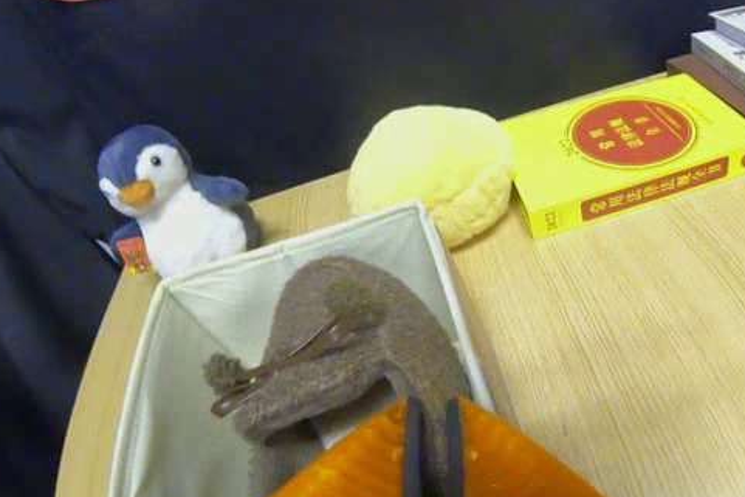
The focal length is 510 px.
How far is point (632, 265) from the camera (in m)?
0.416
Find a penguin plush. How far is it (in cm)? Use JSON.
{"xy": [171, 203], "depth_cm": 49.2}
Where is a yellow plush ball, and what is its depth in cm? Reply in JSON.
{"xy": [434, 171], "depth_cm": 43.4}
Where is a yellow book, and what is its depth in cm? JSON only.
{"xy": [631, 154], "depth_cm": 48.1}
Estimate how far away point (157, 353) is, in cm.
26.6
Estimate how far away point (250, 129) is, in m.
0.724
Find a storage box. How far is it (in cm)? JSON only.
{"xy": [158, 394], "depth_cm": 24.5}
